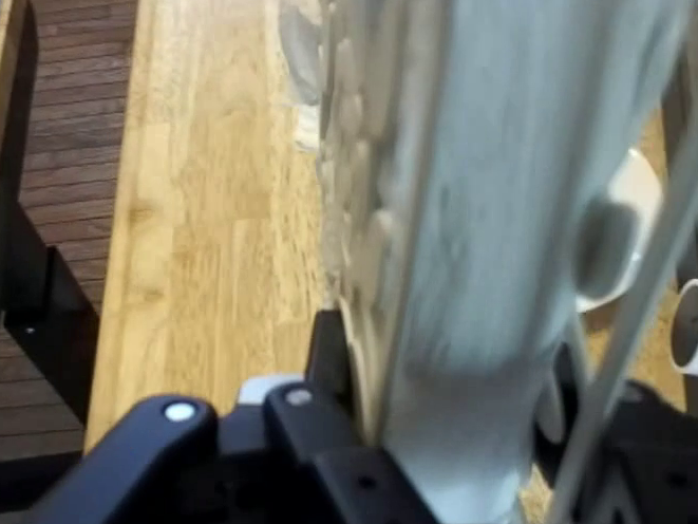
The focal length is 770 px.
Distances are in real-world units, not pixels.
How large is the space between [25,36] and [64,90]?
1.219 metres

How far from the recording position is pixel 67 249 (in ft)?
5.347

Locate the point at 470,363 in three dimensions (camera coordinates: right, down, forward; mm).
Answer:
(19, 16, 122)

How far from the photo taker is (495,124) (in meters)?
0.097

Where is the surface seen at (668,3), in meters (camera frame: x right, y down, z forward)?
(0.036, -0.029, 0.090)

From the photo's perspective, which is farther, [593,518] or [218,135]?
[218,135]

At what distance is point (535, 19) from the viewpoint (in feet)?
0.294

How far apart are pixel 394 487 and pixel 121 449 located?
39 millimetres

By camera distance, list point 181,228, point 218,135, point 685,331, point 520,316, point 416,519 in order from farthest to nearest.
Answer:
point 218,135 → point 181,228 → point 685,331 → point 520,316 → point 416,519

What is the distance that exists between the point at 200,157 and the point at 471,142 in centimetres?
44.4

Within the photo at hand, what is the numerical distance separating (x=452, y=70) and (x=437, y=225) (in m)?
0.022

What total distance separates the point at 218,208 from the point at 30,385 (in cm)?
101.2

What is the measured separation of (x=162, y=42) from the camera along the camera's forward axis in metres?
0.595

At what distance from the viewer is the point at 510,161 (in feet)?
0.328

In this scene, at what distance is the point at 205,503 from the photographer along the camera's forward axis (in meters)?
0.115

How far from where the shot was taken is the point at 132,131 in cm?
54.3

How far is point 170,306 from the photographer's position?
0.456 m

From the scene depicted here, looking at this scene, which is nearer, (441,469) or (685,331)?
(441,469)

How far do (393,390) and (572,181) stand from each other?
0.044m

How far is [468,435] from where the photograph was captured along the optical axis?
0.133 meters

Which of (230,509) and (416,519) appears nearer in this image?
(416,519)

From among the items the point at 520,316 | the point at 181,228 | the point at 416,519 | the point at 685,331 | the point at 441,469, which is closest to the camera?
the point at 416,519

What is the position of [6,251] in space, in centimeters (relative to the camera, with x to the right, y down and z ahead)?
(-31.0, -0.9, 67.9)
